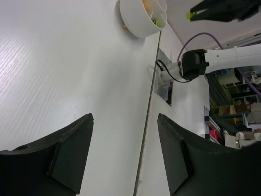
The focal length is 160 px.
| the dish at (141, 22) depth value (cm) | 45.6 |
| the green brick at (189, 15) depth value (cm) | 32.6 |
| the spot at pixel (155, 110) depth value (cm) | 54.4 |
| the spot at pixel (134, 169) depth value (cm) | 42.2 |
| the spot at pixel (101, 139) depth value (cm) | 36.2 |
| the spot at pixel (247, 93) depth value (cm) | 462.8 |
